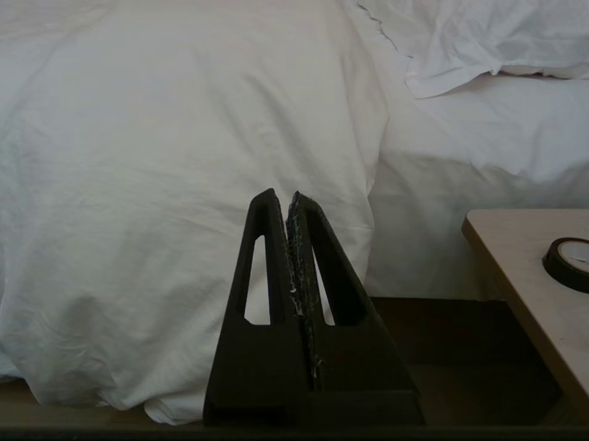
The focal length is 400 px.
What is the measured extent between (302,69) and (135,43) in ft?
0.62

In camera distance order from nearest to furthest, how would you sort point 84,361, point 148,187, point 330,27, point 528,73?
1. point 148,187
2. point 84,361
3. point 330,27
4. point 528,73

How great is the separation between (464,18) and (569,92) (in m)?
0.16

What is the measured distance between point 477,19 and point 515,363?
2.326 ft

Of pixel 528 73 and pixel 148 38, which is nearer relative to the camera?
pixel 148 38

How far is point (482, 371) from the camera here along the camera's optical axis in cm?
87.0

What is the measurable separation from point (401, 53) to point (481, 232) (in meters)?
0.35

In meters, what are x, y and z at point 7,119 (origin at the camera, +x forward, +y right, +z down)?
(0.383, -0.296, -0.104)

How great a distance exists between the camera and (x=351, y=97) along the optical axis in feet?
1.36

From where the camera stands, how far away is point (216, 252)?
37.3 cm

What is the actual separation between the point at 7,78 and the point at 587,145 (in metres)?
0.67

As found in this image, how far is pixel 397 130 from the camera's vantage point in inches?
18.29

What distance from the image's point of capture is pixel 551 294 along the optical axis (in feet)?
1.15

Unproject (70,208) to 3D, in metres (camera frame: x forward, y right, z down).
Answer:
(0.359, -0.212, -0.011)

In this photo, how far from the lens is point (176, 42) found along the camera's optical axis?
42.9cm

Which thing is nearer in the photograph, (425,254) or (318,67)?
(318,67)

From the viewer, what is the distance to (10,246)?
14.86 inches

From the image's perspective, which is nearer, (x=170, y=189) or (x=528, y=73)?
(x=170, y=189)

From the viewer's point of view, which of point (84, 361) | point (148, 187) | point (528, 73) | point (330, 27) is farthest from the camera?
point (528, 73)

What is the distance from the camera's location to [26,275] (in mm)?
366

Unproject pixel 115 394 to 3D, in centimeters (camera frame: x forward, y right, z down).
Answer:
(43.5, -20.5, 19.9)

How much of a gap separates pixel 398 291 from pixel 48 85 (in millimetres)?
494

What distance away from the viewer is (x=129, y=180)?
36.4cm
